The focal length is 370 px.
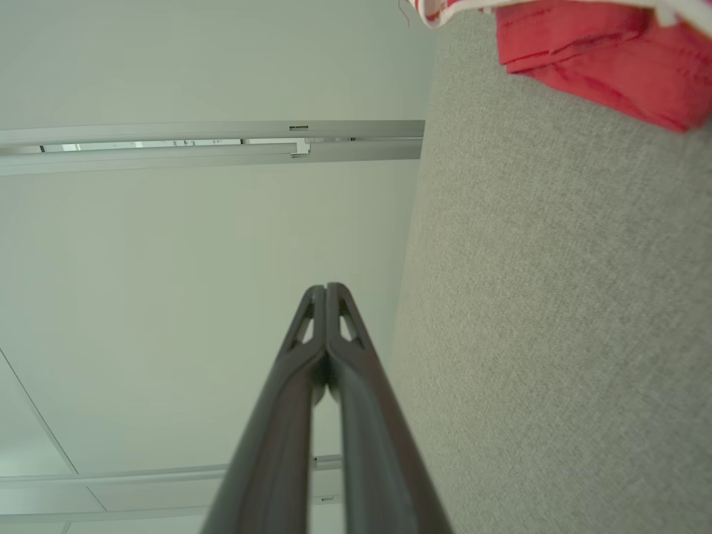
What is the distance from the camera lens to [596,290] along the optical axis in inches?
6.35

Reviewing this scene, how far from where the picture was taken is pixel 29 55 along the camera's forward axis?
48.3cm

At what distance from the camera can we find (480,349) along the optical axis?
256 mm

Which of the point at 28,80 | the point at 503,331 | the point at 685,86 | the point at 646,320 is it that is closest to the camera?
the point at 685,86

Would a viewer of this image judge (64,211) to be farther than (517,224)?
Yes

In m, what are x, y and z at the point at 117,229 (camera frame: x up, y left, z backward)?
(0.070, 0.448, -0.638)

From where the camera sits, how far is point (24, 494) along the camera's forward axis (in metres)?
1.029

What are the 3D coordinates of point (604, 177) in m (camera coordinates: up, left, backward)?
(0.036, -0.099, -0.155)

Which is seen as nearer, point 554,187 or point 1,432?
point 554,187

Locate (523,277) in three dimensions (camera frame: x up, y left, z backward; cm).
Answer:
(-0.6, -8.9, -20.7)

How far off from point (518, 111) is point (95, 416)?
45.22 inches

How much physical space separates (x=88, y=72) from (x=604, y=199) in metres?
0.679

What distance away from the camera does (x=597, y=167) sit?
0.158m

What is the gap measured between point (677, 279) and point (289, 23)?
57.3 centimetres

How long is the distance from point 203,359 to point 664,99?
897 mm

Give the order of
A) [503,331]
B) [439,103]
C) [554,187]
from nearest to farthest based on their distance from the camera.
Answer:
[554,187], [503,331], [439,103]

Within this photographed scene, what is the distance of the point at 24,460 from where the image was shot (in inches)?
37.21

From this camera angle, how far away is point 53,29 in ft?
1.552

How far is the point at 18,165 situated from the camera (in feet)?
1.814

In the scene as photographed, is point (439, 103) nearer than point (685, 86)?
No

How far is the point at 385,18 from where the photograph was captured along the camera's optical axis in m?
0.541

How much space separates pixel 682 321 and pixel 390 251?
0.635 m

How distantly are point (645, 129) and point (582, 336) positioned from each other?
3.39 inches
